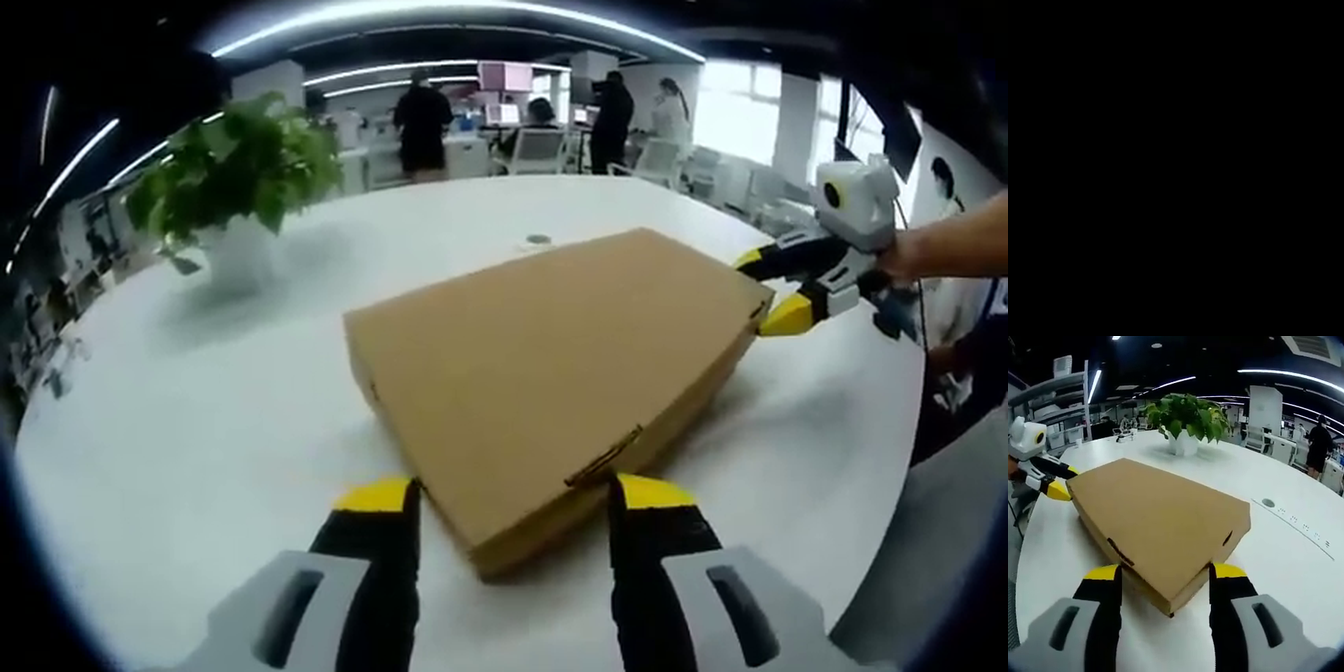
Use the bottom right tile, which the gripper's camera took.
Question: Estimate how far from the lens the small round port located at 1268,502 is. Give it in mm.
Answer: 345 mm

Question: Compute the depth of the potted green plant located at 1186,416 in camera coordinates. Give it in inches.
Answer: 20.3 in

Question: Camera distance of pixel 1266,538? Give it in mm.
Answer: 243 mm

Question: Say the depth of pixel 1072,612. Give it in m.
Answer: 0.045 m

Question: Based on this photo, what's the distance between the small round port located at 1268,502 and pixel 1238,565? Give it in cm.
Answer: 23.3 cm

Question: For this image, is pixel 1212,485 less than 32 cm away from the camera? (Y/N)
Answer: N

